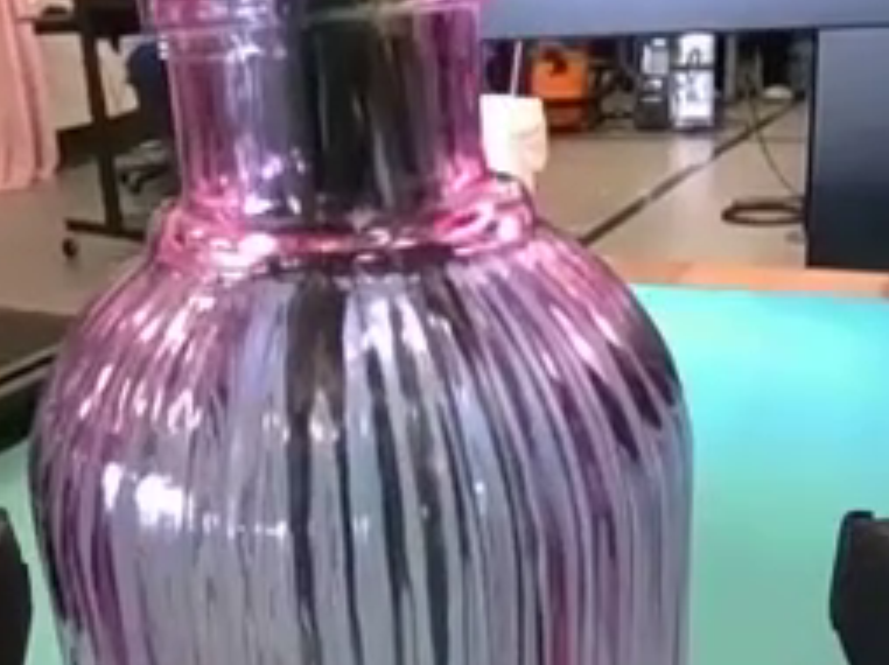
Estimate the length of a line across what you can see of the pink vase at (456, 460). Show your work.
Physical span: about 5.9 cm
Endpoints: (33, 460), (691, 460)
Span in the image = 691 - 33 = 658 px
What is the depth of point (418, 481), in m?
0.088
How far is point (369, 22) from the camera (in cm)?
8.7
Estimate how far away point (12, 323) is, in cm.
337.1
